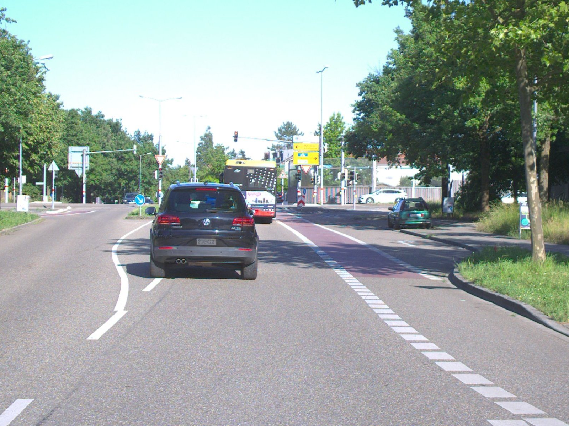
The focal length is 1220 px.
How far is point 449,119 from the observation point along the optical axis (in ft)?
172

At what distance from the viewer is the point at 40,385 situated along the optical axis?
31.5ft

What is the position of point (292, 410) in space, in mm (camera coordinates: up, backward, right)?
(-1413, -8774, 57)

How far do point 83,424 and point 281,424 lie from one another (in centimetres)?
131

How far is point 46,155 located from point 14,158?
6.04 ft

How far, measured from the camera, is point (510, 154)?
222 ft

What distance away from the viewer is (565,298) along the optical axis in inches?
654

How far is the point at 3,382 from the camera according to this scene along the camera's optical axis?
9.80 meters

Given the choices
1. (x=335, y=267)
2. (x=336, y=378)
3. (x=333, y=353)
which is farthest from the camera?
(x=335, y=267)

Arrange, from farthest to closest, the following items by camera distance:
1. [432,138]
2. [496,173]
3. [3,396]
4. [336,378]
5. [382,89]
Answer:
[382,89], [496,173], [432,138], [336,378], [3,396]

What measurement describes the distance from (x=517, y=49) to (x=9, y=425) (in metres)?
12.6

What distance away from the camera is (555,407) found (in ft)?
30.0

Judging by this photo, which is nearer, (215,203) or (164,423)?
(164,423)

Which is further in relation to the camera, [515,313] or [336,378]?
[515,313]

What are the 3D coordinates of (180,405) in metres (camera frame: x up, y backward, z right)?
(-1.39, -8.84, -0.76)

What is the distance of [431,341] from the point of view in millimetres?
12987

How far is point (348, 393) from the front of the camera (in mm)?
9531

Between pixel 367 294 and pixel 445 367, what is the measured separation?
7524 millimetres

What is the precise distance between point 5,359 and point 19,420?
3010mm

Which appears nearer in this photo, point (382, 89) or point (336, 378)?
point (336, 378)

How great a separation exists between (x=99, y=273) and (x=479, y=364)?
12.2 meters

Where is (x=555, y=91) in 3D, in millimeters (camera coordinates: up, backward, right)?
(2445, -24545, 5459)

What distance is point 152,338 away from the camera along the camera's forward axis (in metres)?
12.7
